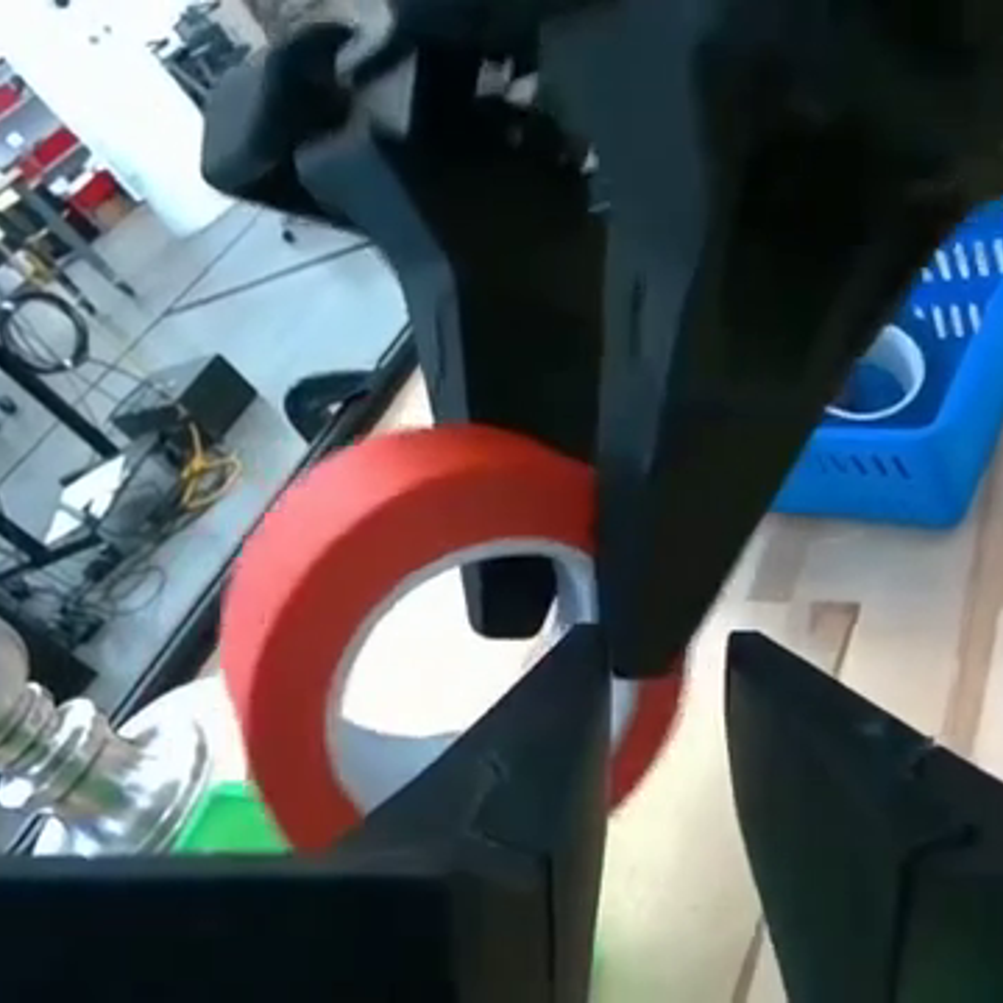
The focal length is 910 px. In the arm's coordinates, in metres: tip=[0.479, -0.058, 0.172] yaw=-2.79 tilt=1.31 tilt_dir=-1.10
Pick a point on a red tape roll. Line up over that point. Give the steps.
Red tape roll: at (430, 491)
Spot straight below the gripper: (667, 666)
Error right in the picture ≈ -0.015 m
Error up in the picture ≈ 0.005 m
Picture right, in the arm's axes = (cos(yaw), sin(yaw)) = (cos(-2.79), sin(-2.79)) = (-0.939, -0.344)
Picture up, in the arm's axes = (-sin(yaw), cos(yaw)) = (0.344, -0.939)
Move = error right × picture right + error up × picture up = -0.015 × (-0.939, -0.344) + 0.005 × (0.344, -0.939) = (0.016, 0.000) m
Goal = tip + move = (0.479, -0.058) + (0.016, 0.000) = (0.495, -0.058) m
Distance to move = √(0.016² + 0.000²) = 0.016 m
Lined up already (within 0.02 m)? 0.016 < 0.02, so yes
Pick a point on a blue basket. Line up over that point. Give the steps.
Blue basket: at (884, 472)
Spot straight below the gripper: (667, 666)
Error right in the picture ≈ 0.044 m
Error up in the picture ≈ 0.160 m
Picture right, in the arm's axes = (cos(yaw), sin(yaw)) = (cos(-2.79), sin(-2.79)) = (-0.939, -0.344)
Picture up, in the arm's axes = (-sin(yaw), cos(yaw)) = (0.344, -0.939)
Move = error right × picture right + error up × picture up = 0.044 × (-0.939, -0.344) + 0.160 × (0.344, -0.939) = (0.014, -0.165) m
Goal = tip + move = (0.479, -0.058) + (0.014, -0.165) = (0.493, -0.223) m
Distance to move = √(0.014² + (-0.165)²) = 0.166 m
Lined up already (within 0.02 m)? 0.166 ≥ 0.02, so no
